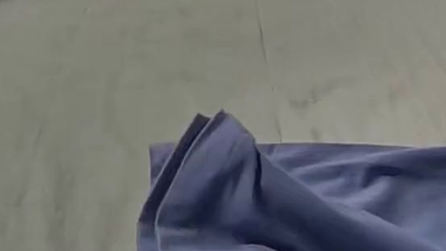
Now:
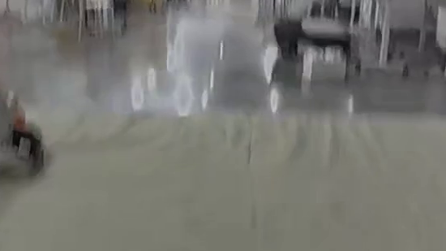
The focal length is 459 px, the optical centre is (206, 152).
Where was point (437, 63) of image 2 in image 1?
out of view
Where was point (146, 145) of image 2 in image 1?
out of view
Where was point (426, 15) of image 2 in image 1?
out of view
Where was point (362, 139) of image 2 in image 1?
out of view
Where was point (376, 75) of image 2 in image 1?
out of view
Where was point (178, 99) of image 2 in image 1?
out of view
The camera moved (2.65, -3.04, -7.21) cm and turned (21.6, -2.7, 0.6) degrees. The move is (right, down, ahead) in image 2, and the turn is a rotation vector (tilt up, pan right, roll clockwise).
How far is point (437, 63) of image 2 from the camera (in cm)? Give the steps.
Match in image 1: out of view, so can't triangulate
Depth by eye ≈ 401.8 cm
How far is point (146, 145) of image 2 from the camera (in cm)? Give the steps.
Match in image 1: out of view, so can't triangulate
Depth by eye ≈ 85.9 cm
